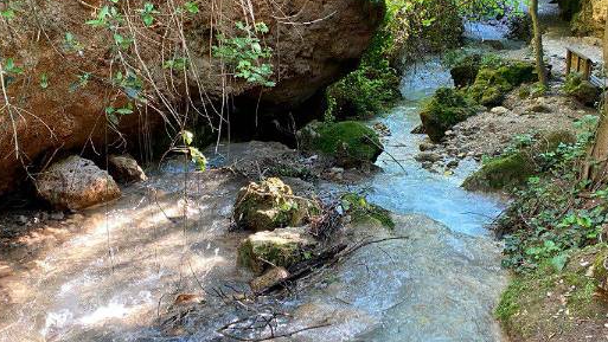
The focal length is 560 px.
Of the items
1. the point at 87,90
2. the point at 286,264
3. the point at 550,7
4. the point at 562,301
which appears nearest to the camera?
the point at 562,301

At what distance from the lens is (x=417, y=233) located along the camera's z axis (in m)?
5.83

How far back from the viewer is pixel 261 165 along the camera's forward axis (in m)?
7.82

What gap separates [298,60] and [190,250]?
13.3 feet

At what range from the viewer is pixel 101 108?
6.54m

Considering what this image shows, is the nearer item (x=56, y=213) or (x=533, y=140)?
(x=56, y=213)

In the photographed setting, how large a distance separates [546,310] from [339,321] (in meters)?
1.57

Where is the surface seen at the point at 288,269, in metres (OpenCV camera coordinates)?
(-0.14, 0.90, 5.17)

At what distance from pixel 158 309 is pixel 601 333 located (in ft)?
11.0

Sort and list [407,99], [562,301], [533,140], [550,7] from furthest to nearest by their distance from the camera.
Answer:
[550,7]
[407,99]
[533,140]
[562,301]

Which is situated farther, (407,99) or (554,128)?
(407,99)

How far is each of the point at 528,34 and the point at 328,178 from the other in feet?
43.6

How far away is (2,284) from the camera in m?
5.00

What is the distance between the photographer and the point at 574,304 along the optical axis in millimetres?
4188

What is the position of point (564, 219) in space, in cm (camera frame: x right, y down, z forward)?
(237, 44, 517)

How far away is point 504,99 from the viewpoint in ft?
38.5

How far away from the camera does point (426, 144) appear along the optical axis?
9883 mm

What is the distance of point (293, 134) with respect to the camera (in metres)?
9.71

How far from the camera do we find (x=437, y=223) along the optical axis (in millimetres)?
6166

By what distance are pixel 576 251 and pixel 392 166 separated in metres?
4.29

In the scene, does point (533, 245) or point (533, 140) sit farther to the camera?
point (533, 140)

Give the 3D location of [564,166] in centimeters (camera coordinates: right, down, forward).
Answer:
(294, -5, 642)

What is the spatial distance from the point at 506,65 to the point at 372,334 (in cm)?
1020
